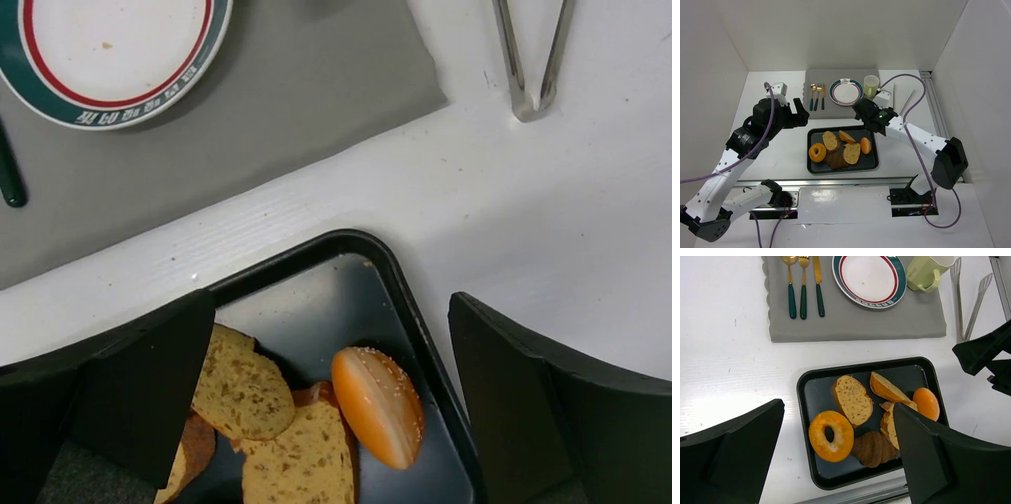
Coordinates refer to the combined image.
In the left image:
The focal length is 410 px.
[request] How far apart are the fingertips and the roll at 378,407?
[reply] 12.9cm.
